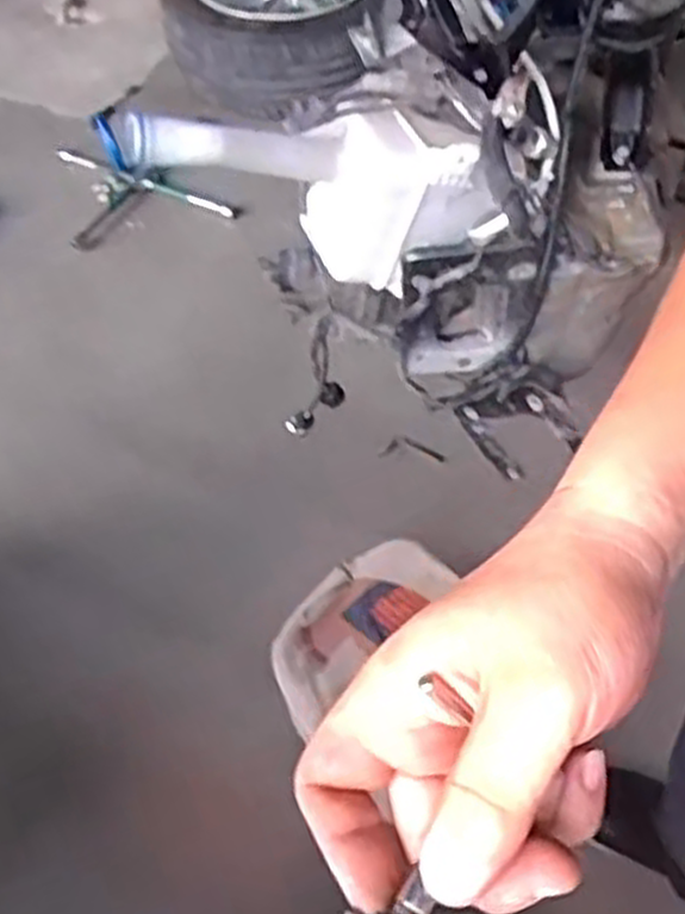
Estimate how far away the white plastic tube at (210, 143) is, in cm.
84.2
